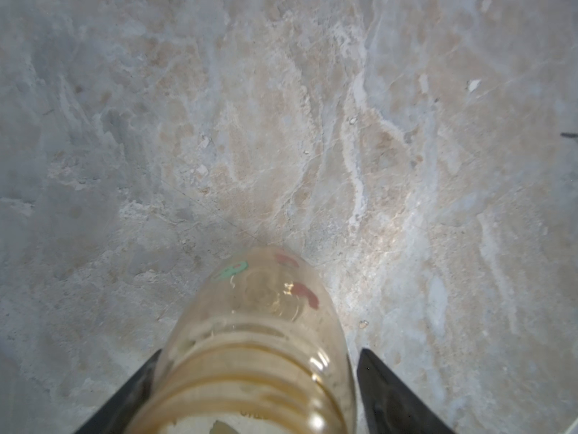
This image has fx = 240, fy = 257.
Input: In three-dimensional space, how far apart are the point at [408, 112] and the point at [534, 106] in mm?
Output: 75 millimetres
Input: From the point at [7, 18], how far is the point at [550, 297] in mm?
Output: 378 millimetres
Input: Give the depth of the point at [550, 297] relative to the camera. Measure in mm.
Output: 172 millimetres
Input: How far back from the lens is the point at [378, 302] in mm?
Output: 163 millimetres
